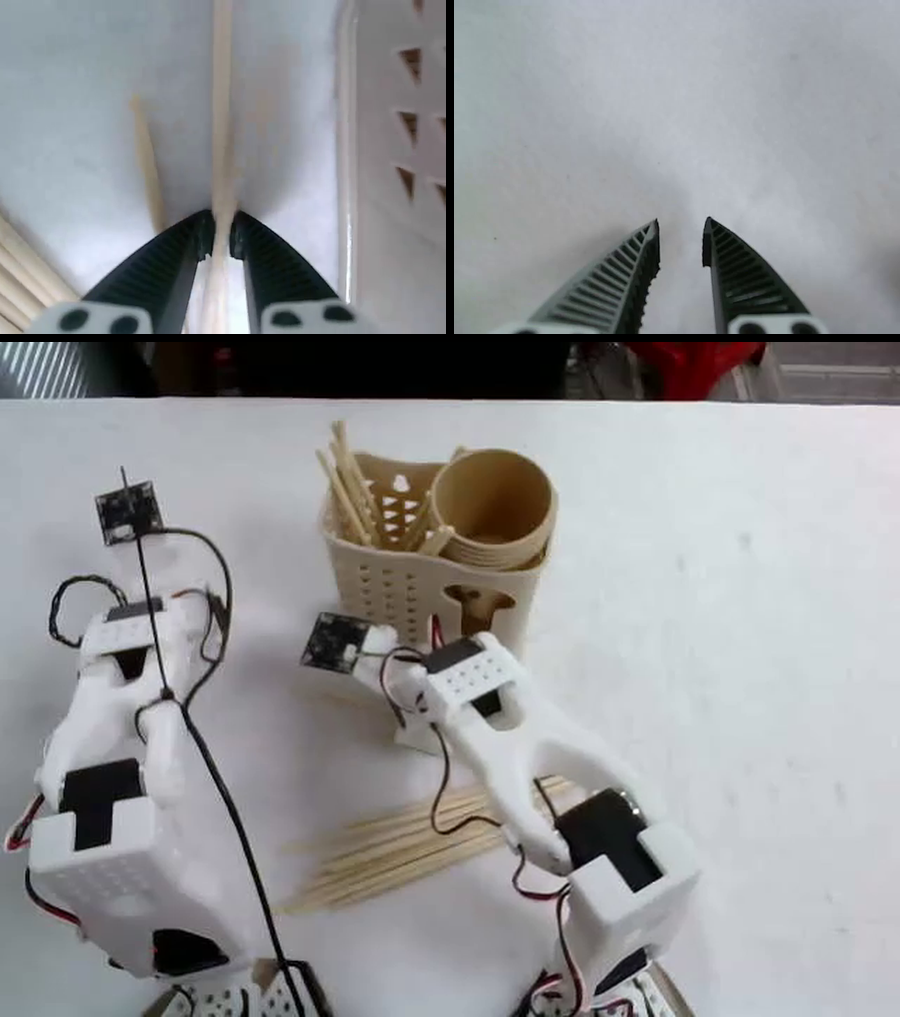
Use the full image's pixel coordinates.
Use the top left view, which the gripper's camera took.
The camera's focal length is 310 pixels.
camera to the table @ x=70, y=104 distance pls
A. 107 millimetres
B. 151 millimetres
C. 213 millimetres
A.
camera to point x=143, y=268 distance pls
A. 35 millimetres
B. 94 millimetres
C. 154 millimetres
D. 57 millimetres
B.
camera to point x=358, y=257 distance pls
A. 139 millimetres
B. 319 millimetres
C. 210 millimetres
A.
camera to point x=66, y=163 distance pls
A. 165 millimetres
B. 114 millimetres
B.
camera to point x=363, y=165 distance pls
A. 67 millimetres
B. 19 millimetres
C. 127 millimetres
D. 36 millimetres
C.
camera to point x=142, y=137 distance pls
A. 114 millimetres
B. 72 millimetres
A.
